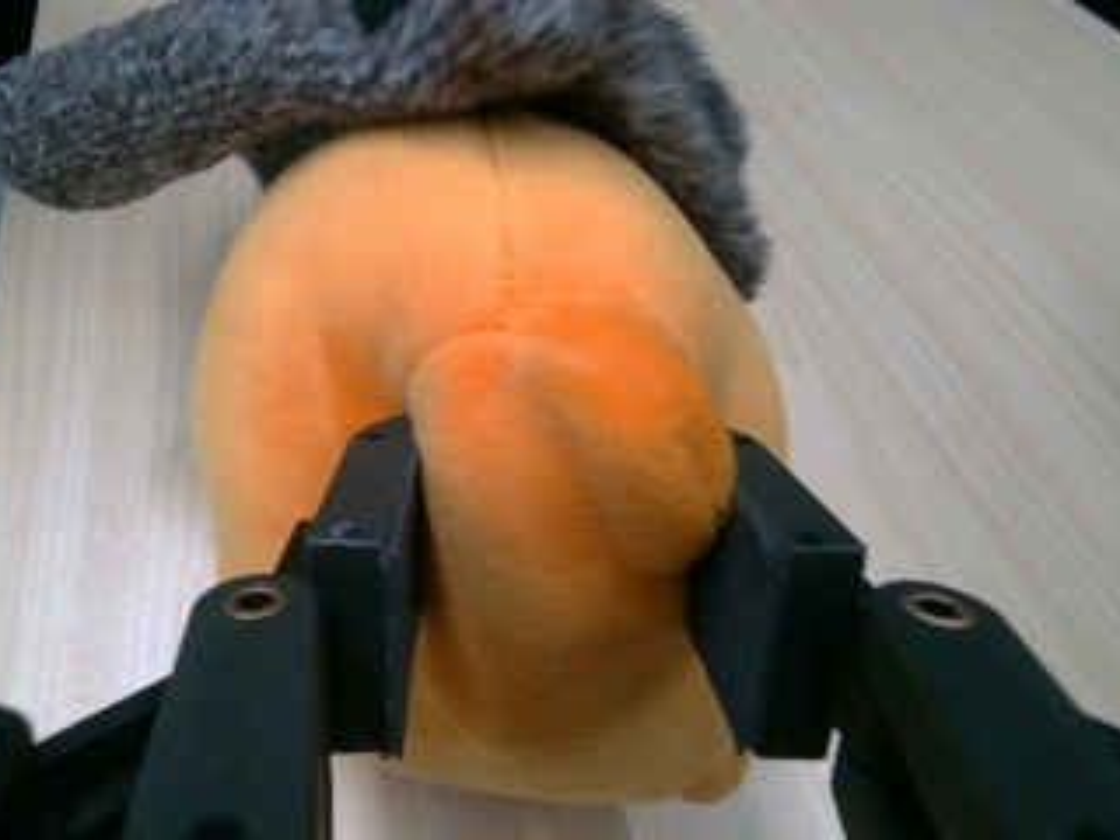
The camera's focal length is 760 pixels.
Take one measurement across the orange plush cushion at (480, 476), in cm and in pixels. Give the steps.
Real span ~ 8.9 cm
Edge pixels: (444, 779), (524, 115)
Apparent span = sqrt((524 - 444)**2 + (779 - 115)**2) = 669 px
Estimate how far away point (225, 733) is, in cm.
5.1
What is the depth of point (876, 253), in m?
0.30
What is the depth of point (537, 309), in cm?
8.4
